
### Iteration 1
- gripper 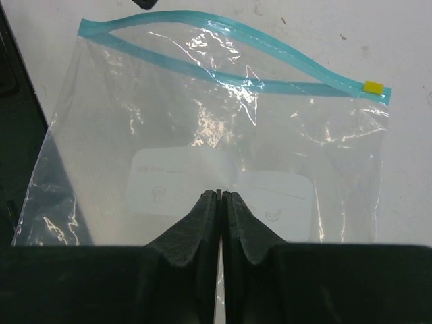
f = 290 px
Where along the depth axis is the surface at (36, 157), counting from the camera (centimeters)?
~33.3 centimeters
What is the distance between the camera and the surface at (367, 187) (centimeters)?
~36.6 centimeters
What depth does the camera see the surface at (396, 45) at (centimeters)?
~43.3 centimeters
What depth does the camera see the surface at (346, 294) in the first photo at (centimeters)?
~3.0 centimeters

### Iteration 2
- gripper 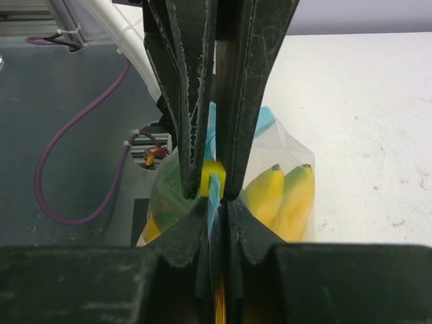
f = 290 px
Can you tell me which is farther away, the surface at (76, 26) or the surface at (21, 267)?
the surface at (76, 26)
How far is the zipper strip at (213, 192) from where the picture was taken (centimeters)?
~9.9 centimeters

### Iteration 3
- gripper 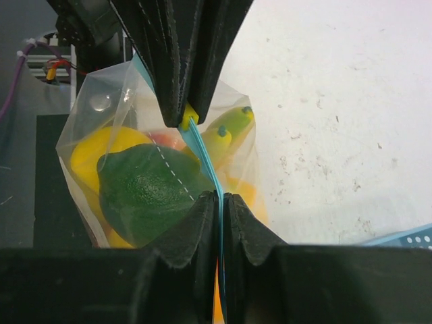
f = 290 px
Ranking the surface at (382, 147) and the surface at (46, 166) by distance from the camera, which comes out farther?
the surface at (382, 147)
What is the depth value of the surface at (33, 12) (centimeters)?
~47.0 centimeters
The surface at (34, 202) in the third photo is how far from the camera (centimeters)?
~39.2 centimeters
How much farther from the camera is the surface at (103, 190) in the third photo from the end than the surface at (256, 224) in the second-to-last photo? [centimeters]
13.6 centimeters
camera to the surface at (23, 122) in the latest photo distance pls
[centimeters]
~41.8 centimeters
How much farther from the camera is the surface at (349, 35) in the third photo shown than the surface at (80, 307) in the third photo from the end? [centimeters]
55.2 centimeters
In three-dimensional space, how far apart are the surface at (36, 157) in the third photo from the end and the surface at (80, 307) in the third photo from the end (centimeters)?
~35.7 centimeters
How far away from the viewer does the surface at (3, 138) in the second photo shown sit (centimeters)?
~52.0 centimeters
